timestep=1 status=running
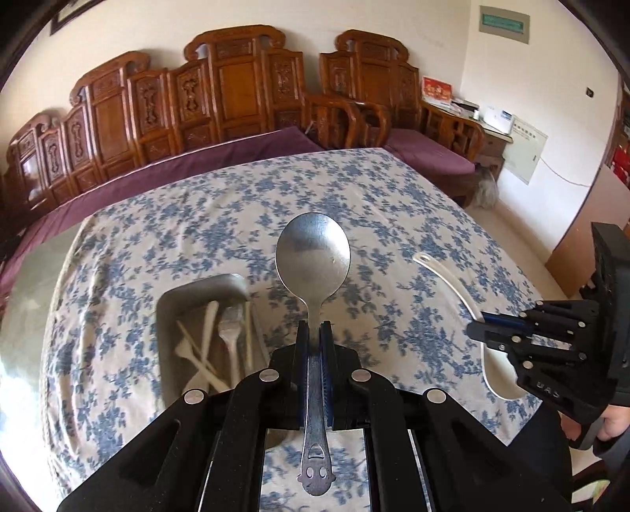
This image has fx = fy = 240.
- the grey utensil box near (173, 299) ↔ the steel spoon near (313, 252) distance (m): 0.235
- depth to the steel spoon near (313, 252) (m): 0.139
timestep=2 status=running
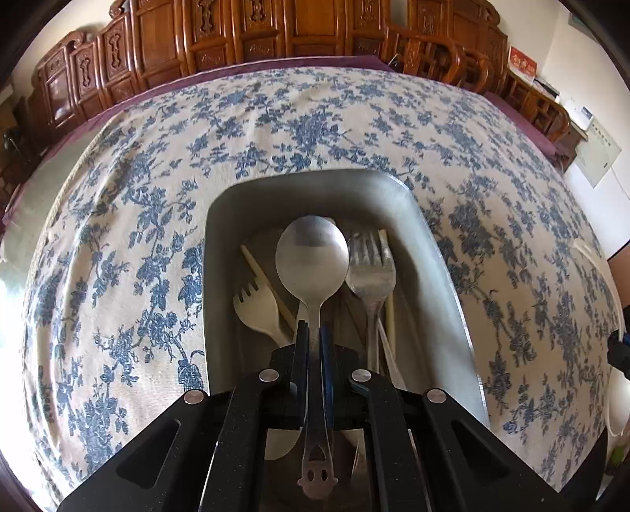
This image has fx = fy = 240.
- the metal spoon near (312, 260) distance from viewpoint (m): 0.140
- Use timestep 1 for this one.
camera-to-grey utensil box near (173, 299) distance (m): 0.277
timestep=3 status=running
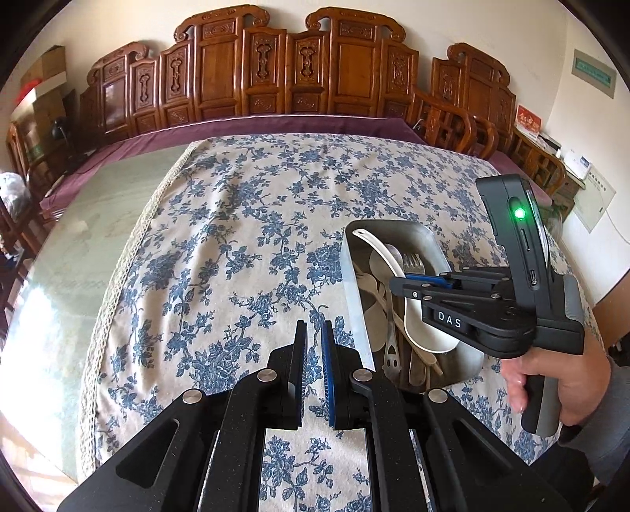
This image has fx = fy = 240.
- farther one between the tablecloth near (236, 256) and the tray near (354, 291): tablecloth
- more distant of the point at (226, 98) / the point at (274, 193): point at (226, 98)
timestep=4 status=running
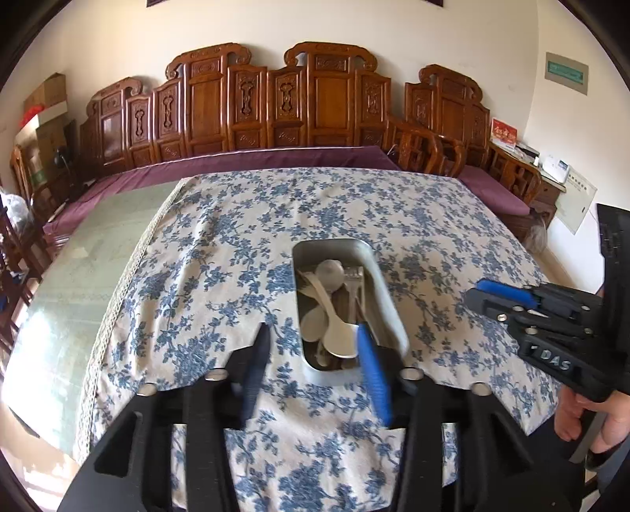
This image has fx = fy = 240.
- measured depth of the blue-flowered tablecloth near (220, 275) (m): 0.389
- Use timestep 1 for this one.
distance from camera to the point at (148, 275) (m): 0.343
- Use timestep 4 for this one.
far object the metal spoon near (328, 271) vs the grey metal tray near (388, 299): metal spoon
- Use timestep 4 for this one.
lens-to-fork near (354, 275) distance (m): 0.363
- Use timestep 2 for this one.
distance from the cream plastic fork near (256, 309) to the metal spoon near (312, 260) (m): 0.043
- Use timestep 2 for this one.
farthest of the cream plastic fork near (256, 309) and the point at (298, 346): cream plastic fork near (256, 309)
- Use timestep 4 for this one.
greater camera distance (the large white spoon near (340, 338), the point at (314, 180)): point at (314, 180)
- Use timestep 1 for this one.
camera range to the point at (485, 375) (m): 0.164
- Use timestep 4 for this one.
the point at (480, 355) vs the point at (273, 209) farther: point at (273, 209)
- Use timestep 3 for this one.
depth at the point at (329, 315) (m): 0.272
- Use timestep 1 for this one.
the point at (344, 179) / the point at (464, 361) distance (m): 0.478
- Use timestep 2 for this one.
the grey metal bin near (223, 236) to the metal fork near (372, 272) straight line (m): 0.093
